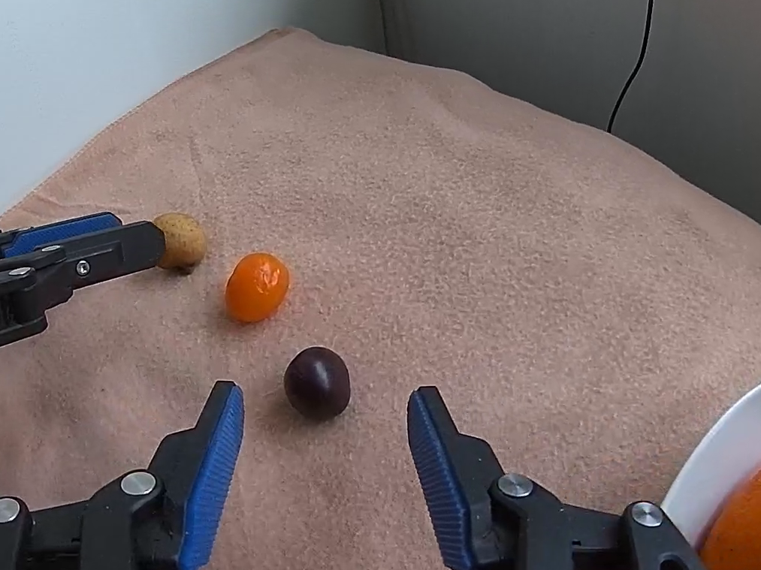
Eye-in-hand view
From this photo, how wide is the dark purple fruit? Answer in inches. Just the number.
0.9
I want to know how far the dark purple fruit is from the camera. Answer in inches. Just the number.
6.0
